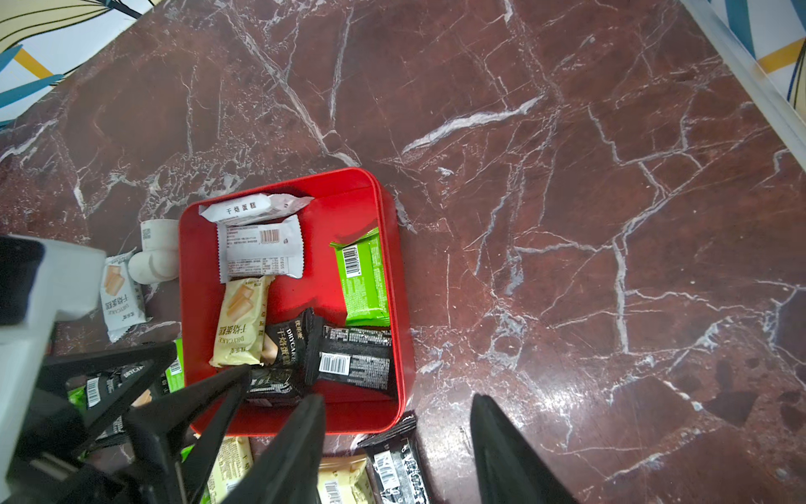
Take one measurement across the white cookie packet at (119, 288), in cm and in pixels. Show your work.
Real size ≈ 7.9 cm
Endpoints: (112, 256), (128, 329)
Size in the image = √((128 - 112)² + (329 - 256)²) = 75 px
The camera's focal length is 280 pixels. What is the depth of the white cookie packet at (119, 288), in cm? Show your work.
Depth = focal length · real size / size in the image = 280 · 7.9 / 75 = 29.5 cm
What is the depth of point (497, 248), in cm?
24.8
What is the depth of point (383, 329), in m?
0.253
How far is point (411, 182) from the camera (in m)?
0.269
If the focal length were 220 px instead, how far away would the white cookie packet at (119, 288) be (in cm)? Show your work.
Depth = focal length · real size / size in the image = 220 · 7.9 / 75 = 23.2 cm
